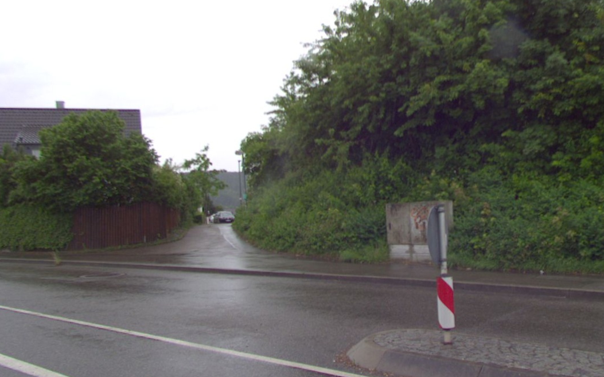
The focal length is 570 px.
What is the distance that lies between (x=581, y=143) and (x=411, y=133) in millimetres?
4908

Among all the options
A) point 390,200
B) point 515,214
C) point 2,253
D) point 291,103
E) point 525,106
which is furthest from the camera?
point 2,253

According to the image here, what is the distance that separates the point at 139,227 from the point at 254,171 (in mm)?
11083

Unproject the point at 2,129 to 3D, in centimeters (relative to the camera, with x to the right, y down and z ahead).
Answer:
(-1960, -372, 4004)

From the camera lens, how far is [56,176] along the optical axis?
906 inches

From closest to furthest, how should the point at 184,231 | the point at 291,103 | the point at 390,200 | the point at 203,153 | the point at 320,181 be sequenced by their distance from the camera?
the point at 390,200
the point at 320,181
the point at 291,103
the point at 184,231
the point at 203,153

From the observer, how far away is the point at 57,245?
24.0 metres

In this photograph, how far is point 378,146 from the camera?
19462 millimetres

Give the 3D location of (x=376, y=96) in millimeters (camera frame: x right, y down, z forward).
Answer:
(2322, -2749, 17556)

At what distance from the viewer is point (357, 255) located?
15856 mm

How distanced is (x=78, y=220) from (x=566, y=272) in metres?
18.6

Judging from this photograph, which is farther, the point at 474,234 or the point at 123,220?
the point at 123,220

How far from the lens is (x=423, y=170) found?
1764 cm

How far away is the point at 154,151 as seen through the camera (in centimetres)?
2432

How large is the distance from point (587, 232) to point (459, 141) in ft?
21.4

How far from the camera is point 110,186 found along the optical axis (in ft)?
76.0

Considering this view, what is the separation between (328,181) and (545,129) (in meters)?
8.53

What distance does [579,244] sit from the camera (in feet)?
40.0

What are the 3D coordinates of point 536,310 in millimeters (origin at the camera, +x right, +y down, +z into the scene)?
(5394, 2730, 12624)

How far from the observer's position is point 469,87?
15584mm

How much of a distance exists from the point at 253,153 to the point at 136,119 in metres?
14.9

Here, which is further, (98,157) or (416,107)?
(98,157)

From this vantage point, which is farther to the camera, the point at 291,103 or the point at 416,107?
the point at 291,103
